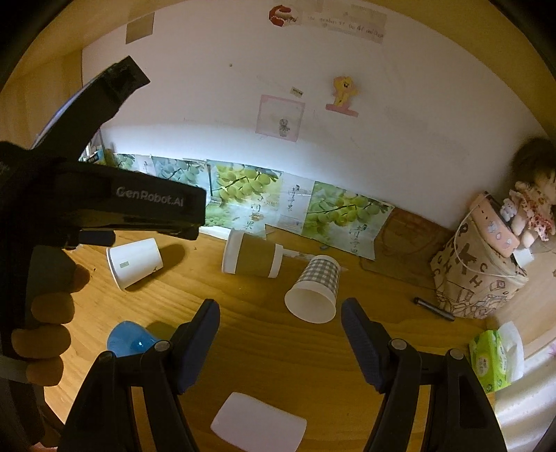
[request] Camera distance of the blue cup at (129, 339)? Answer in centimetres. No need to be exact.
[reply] 18 cm.
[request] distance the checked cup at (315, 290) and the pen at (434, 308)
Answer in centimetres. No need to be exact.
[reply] 27 cm.
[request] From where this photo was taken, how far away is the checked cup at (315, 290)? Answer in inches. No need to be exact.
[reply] 10 in.
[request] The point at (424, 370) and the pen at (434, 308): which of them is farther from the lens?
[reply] The pen at (434, 308).
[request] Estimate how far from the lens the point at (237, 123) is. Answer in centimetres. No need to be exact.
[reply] 31 cm.
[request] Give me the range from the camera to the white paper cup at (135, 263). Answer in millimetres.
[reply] 258 mm.
